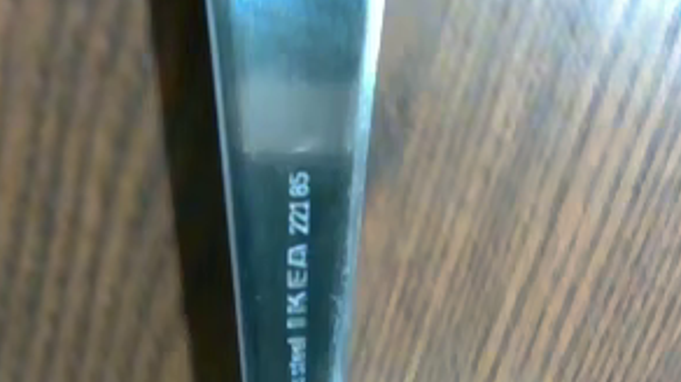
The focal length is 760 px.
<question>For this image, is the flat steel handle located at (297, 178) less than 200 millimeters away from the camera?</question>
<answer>Yes.</answer>
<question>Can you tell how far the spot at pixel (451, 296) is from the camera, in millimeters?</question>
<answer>91</answer>
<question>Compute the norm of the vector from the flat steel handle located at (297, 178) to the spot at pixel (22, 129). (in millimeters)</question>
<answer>28</answer>
